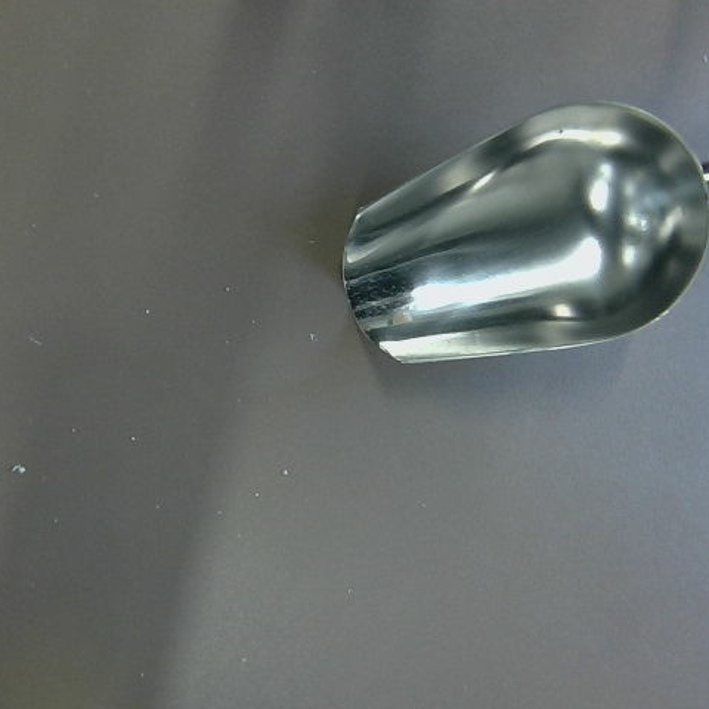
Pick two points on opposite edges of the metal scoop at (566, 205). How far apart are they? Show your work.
Actual span ≈ 9.8 cm
Edges: (551, 109), (589, 342)
Apparent span = √((589 - 551)² + (342 - 109)²) = 236 px
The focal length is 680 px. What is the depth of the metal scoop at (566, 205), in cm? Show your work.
Distance = focal length × actual span / apparent span = 680 × 9.8 / 236 = 28.2 cm
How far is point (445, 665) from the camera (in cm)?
31.6
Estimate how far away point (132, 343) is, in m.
0.310
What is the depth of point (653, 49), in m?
0.320
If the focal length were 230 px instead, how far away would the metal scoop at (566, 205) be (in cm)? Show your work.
Distance = focal length × actual span / apparent span = 230 × 9.8 / 236 = 9.6 cm
